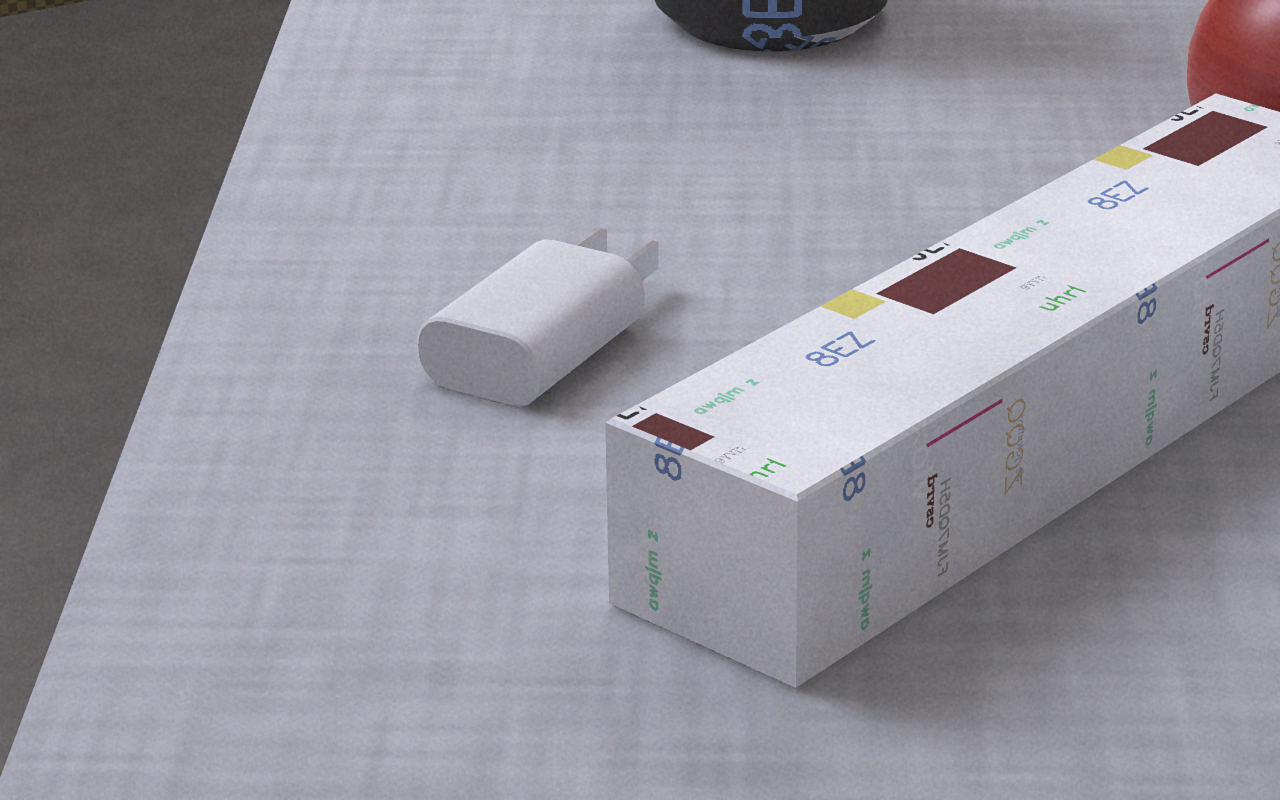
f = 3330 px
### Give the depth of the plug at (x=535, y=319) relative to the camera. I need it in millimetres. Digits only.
665

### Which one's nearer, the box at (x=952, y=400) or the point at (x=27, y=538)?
box at (x=952, y=400)

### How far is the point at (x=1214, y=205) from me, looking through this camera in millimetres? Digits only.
655

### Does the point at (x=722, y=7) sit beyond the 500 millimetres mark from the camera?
Yes

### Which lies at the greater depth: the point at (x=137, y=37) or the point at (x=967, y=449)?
point at (x=137, y=37)

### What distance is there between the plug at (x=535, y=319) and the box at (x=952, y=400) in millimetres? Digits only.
112

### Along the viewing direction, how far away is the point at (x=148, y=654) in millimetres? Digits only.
586

